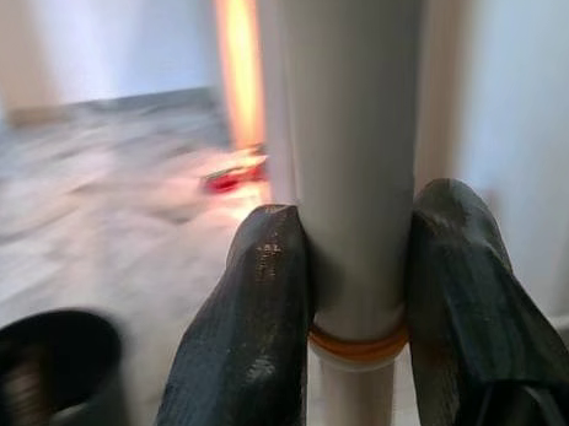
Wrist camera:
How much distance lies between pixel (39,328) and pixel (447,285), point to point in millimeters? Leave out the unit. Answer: 961
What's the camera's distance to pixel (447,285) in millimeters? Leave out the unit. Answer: 68
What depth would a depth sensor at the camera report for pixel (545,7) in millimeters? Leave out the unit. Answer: 845
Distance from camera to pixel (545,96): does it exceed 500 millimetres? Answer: yes
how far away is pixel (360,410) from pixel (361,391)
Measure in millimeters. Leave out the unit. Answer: 9
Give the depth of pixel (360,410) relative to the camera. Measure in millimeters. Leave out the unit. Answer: 112
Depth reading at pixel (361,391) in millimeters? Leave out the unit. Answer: 106
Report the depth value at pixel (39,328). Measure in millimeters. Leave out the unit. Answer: 900
